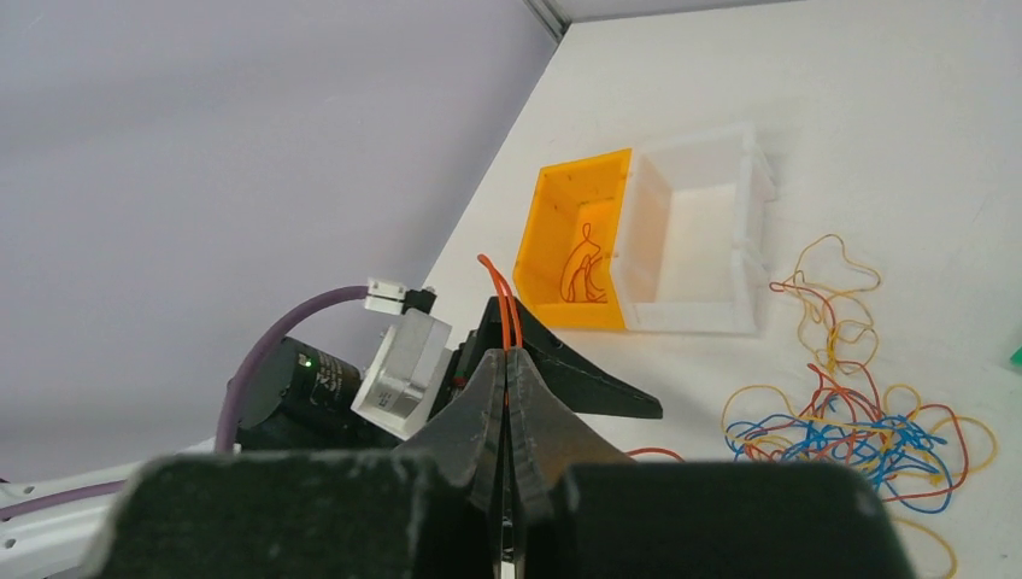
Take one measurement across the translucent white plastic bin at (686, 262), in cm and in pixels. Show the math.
Real size ≈ 18.3 cm
Opposite edges: (683, 330), (700, 135)
Size in pixels = sqrt((700 - 683)^2 + (330 - 135)^2) = 196 px
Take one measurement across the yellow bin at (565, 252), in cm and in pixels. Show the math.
Real size ≈ 18.3 cm
Opposite edges: (568, 327), (574, 162)
Size in pixels = sqrt((574 - 568)^2 + (327 - 162)^2) = 165 px
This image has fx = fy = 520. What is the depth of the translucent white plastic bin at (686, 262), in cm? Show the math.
Distance = focal length * real size / size in pixels = 520 * 18.3 / 196 = 48.6 cm
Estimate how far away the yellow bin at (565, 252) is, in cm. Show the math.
Distance = focal length * real size / size in pixels = 520 * 18.3 / 165 = 57.7 cm
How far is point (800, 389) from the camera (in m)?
0.42
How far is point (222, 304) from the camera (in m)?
0.69
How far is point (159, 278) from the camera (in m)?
0.63
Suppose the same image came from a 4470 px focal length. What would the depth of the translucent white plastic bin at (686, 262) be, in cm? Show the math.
Distance = focal length * real size / size in pixels = 4470 * 18.3 / 196 = 417.4 cm
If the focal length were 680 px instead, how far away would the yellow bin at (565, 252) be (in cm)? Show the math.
Distance = focal length * real size / size in pixels = 680 * 18.3 / 165 = 75.4 cm
